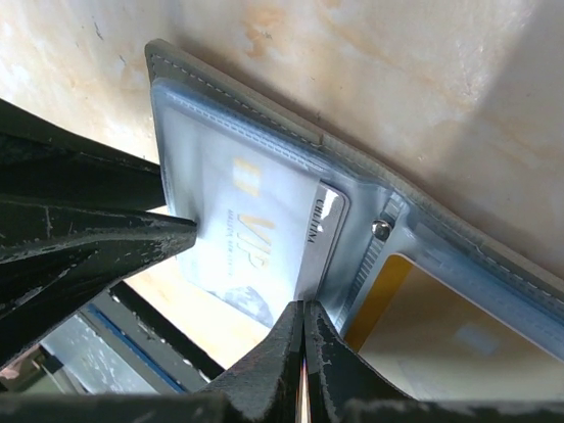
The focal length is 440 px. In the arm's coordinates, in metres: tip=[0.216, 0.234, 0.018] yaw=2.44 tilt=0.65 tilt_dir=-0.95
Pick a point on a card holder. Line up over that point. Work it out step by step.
Card holder: pixel (254, 163)
Where the gripper would land: (316, 298)
Error right in the image ≈ -0.012 m
Error up in the image ≈ 0.054 m
Image right, in the arm's axes = (cos(yaw), sin(yaw)) = (cos(2.44), sin(2.44)) = (-0.764, 0.645)
Image up, in the arm's axes = (-sin(yaw), cos(yaw)) = (-0.645, -0.764)
Move = error right · image right + error up · image up = -0.012 · (-0.764, 0.645) + 0.054 · (-0.645, -0.764) = (-0.026, -0.049) m
Goal = tip + move = (0.216, 0.234) + (-0.026, -0.049) = (0.190, 0.185) m
Distance to move = √((-0.026)² + (-0.049)²) = 0.055 m
Lined up already (within 0.02 m)? 0.055 ≥ 0.02, so no
